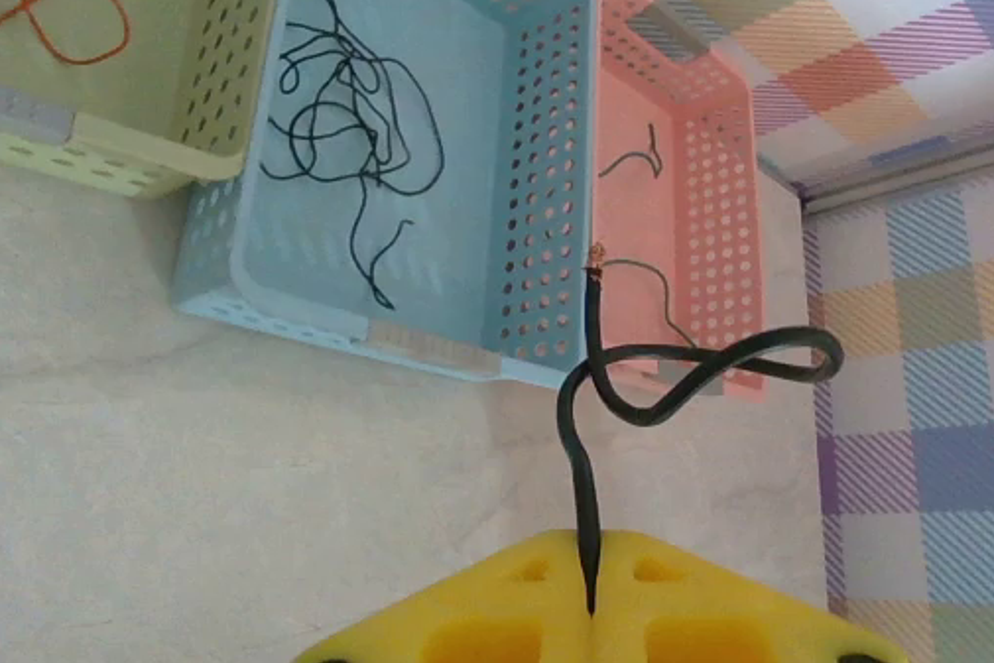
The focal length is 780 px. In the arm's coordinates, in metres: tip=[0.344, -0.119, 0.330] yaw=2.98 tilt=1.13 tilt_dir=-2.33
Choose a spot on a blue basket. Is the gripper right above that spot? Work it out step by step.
Blue basket: at (538, 140)
Spot straight below the gripper: left of the picture
Gap right in the picture ≈ 0.244 m
Gap up in the picture ≈ 0.281 m
Picture right, in the arm's axes = (cos(yaw), sin(yaw)) = (cos(2.98), sin(2.98)) = (-0.987, 0.161)
Picture up, in the arm's axes = (-sin(yaw), cos(yaw)) = (-0.161, -0.987)
Move = gap right × picture right + gap up × picture up = 0.244 × (-0.987, 0.161) + 0.281 × (-0.161, -0.987) = (-0.286, -0.238) m
Target = tip + move = (0.344, -0.119) + (-0.286, -0.238) = (0.058, -0.357) m
Distance to move = √((-0.286)² + (-0.238)²) = 0.372 m
Lined up (within 0.02 m)? 0.372 ≥ 0.02, so no
